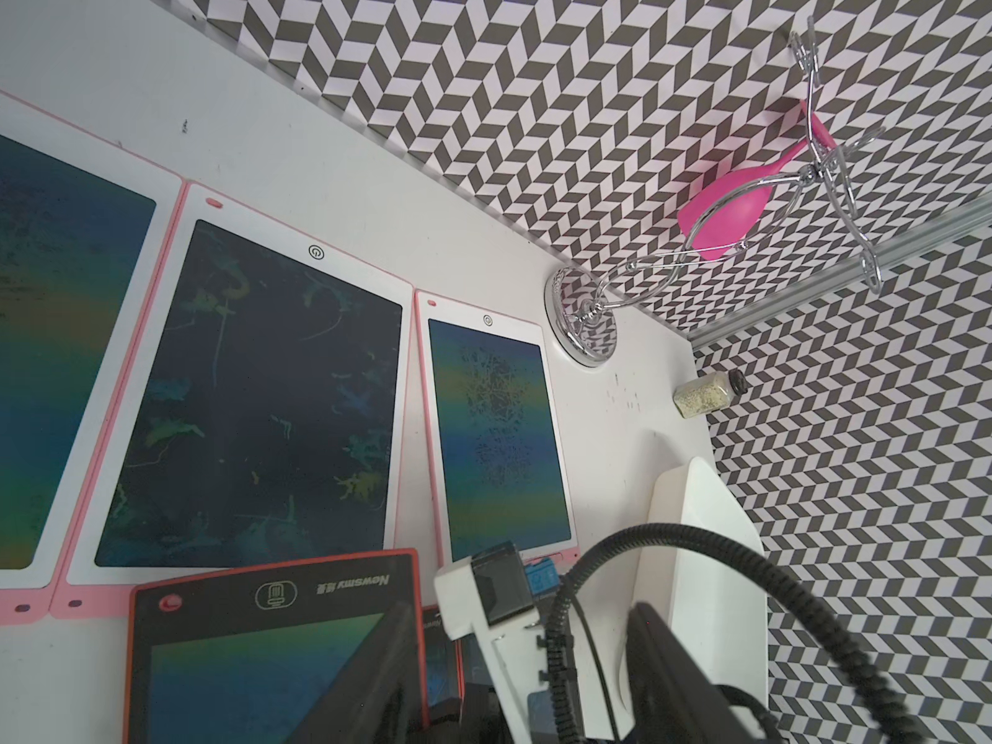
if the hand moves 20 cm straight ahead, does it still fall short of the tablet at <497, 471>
Yes.

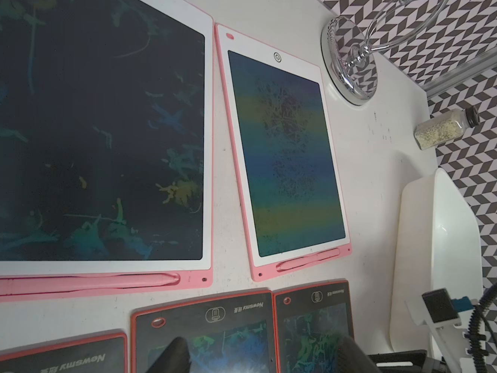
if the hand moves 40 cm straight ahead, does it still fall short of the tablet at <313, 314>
No.

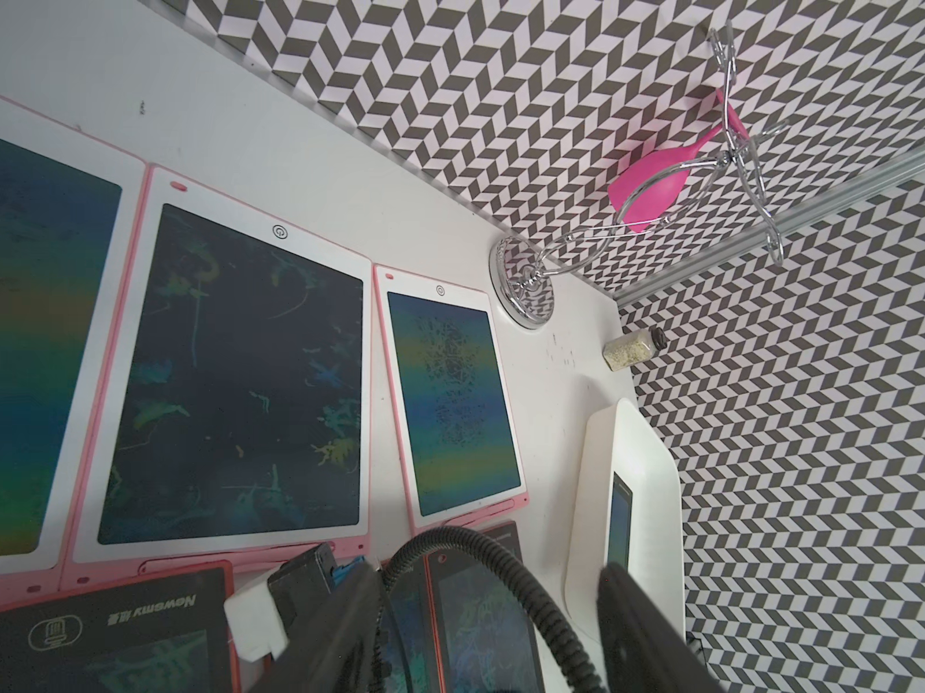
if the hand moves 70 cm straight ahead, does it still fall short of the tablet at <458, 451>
No.

